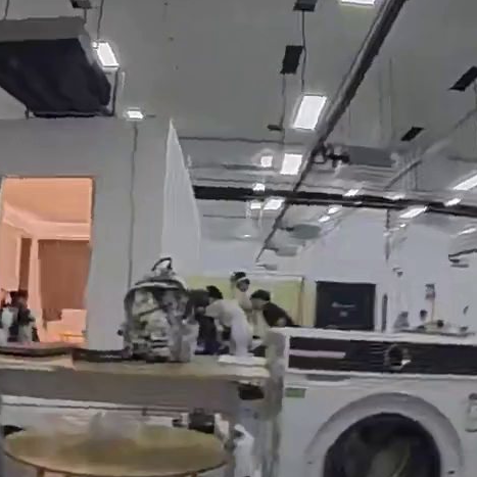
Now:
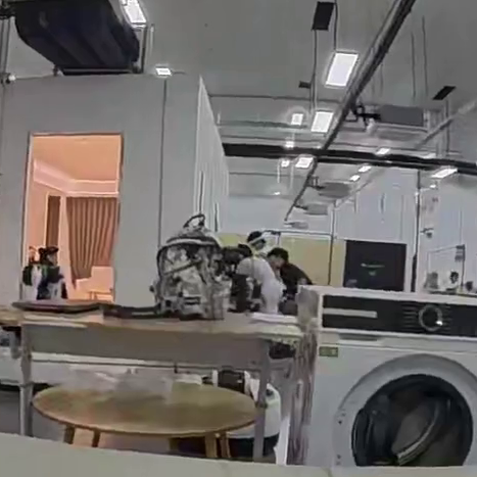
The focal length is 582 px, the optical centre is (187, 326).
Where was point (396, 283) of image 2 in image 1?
[367, 323]
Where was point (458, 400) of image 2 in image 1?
[426, 438]
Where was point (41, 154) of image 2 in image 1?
[12, 197]
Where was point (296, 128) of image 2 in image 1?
[266, 170]
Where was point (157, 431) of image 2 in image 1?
[128, 474]
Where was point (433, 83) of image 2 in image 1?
[401, 124]
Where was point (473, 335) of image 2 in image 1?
[440, 373]
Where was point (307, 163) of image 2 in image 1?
[277, 206]
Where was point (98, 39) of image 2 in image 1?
[69, 82]
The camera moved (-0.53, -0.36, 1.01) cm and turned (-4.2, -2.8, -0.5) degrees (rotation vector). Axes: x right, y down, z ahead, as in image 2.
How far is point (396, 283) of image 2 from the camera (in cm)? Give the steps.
Match in image 1: (367, 323)
Lens distortion: too large to triangulate
Depth ≈ 782.7 cm
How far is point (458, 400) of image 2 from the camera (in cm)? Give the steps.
Match in image 1: (426, 438)
Lens distortion: too large to triangulate
Depth ≈ 149.9 cm
